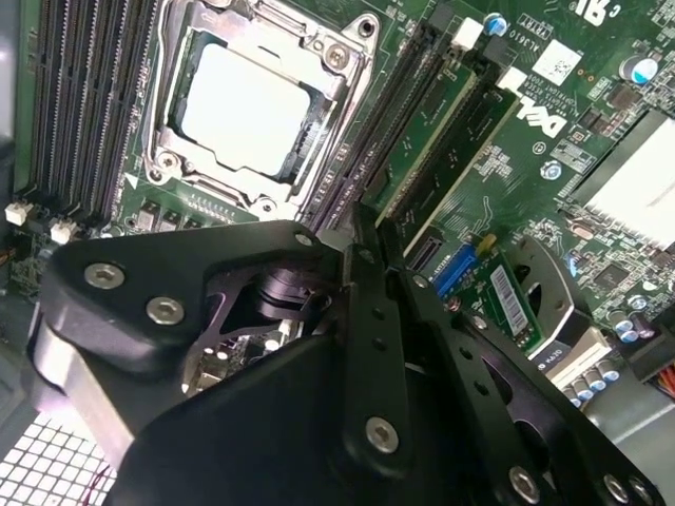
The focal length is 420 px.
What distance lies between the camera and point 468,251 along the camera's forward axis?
0.626ft

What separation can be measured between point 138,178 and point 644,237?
8.75 inches

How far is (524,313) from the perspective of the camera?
14.1 cm

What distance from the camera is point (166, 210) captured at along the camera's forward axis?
198mm

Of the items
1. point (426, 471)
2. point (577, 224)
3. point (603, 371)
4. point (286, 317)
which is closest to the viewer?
point (426, 471)

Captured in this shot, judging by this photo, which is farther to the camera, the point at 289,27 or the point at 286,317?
the point at 289,27

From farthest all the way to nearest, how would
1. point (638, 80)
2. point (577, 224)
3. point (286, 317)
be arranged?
point (577, 224)
point (638, 80)
point (286, 317)

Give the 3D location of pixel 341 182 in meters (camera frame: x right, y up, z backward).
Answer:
(0.002, 0.029, -0.181)

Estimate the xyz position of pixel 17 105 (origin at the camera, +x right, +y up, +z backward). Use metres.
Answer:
(-0.135, 0.061, -0.175)

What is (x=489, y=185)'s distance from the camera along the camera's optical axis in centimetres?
17.8

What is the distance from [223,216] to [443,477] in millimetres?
157

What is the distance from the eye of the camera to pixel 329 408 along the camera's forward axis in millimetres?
69

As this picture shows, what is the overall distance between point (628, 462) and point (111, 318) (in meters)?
0.105

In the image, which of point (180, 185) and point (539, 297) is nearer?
point (539, 297)

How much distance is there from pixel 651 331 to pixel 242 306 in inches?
7.91

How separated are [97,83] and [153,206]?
0.056m

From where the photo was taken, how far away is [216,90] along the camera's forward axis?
0.518ft

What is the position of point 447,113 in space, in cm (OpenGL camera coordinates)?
(4.0, 5.0, -15.0)

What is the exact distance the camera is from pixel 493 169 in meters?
0.174

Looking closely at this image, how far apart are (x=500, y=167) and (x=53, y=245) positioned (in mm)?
218

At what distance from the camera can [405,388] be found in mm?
74

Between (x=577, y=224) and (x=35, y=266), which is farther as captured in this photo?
(x=35, y=266)

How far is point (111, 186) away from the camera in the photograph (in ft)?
0.621
